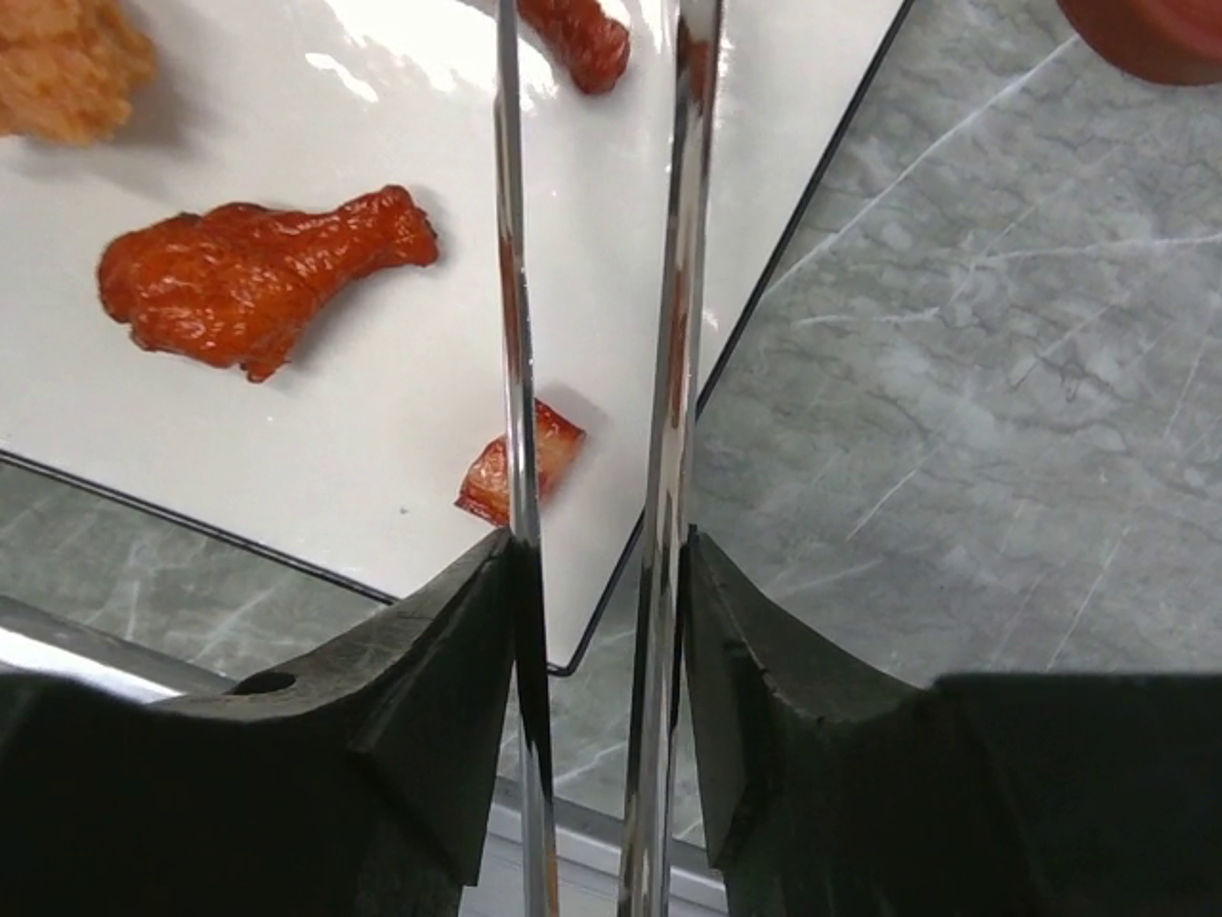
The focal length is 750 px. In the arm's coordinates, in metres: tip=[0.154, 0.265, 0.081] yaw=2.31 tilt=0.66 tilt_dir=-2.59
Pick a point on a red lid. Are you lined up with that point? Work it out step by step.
Red lid: pixel (1159, 39)
Spot straight below the gripper: (578, 473)
Gap right in the picture ≈ 0.161 m
Gap up in the picture ≈ 0.116 m
Picture right, in the arm's axes = (cos(yaw), sin(yaw)) = (cos(2.31), sin(2.31)) = (-0.674, 0.739)
Picture up, in the arm's axes = (-sin(yaw), cos(yaw)) = (-0.739, -0.674)
Move = gap right × picture right + gap up × picture up = 0.161 × (-0.674, 0.739) + 0.116 × (-0.739, -0.674) = (-0.194, 0.041) m
New position = tip + move = (0.154, 0.265) + (-0.194, 0.041) = (-0.040, 0.306) m
Length of the move = √((-0.194)² + 0.041²) = 0.198 m
Lined up (within 0.02 m)? 0.198 ≥ 0.02, so no
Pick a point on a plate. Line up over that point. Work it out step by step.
Plate: pixel (287, 104)
Spot straight below the gripper: (578, 473)
Gap right in the picture ≈ -0.068 m
Gap up in the picture ≈ 0.093 m
Picture right, in the arm's axes = (cos(yaw), sin(yaw)) = (cos(2.31), sin(2.31)) = (-0.674, 0.739)
Picture up, in the arm's axes = (-sin(yaw), cos(yaw)) = (-0.739, -0.674)
Move = gap right × picture right + gap up × picture up = -0.068 × (-0.674, 0.739) + 0.093 × (-0.739, -0.674) = (-0.023, -0.113) m
New position = tip + move = (0.154, 0.265) + (-0.023, -0.113) = (0.131, 0.152) m
Length of the move = √((-0.023)² + (-0.113)²) = 0.115 m
Lined up before moving (within 0.02 m)? 0.115 ≥ 0.02, so no
